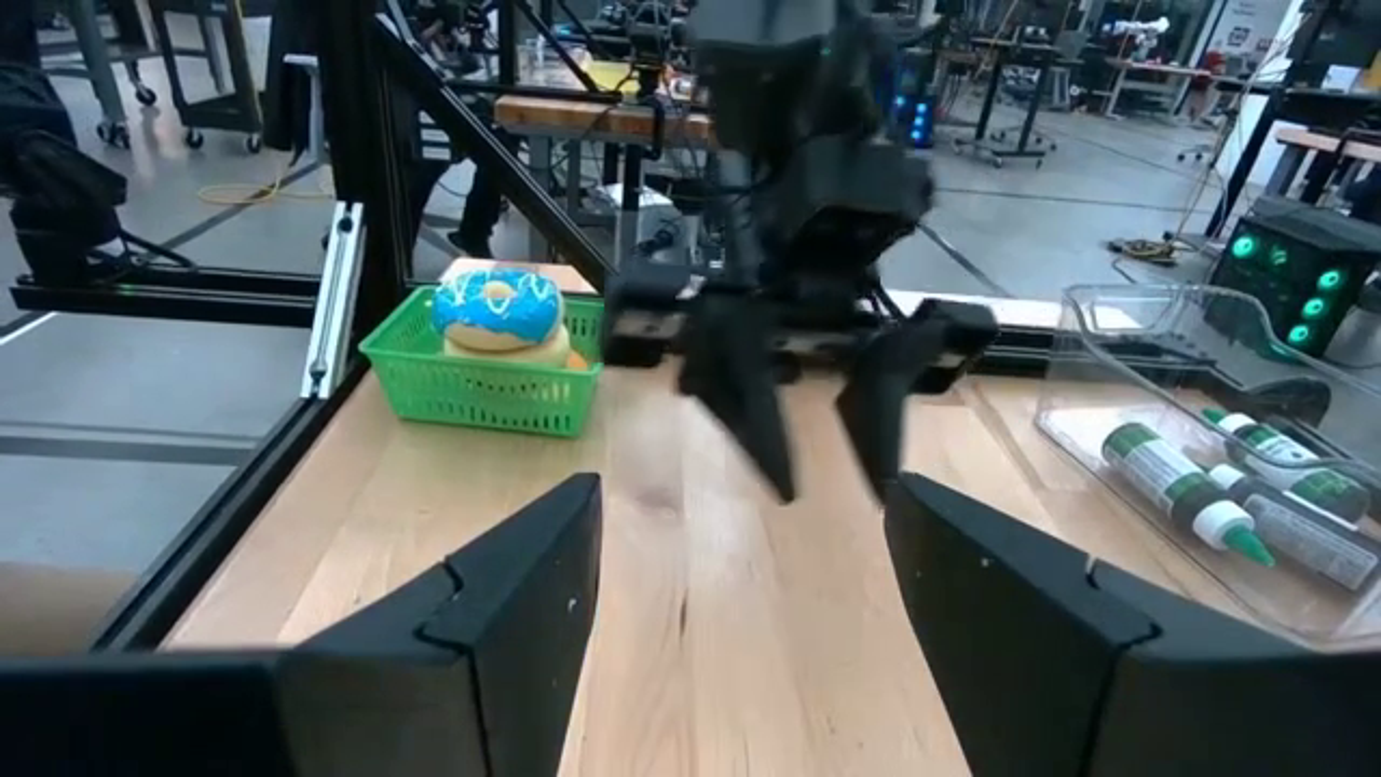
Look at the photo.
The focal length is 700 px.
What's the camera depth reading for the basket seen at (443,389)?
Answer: about 0.439 metres
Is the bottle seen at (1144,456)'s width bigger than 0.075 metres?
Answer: no
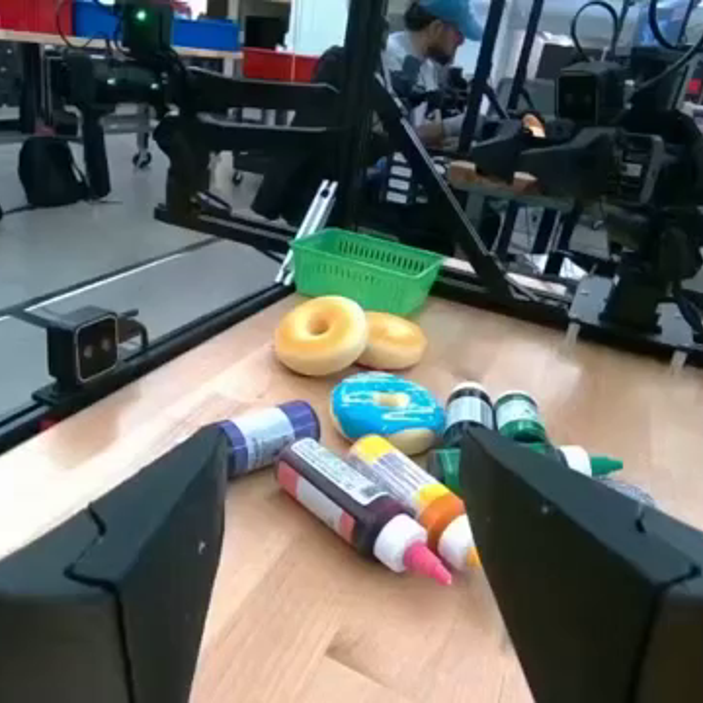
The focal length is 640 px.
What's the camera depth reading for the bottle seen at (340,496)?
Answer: about 0.350 metres
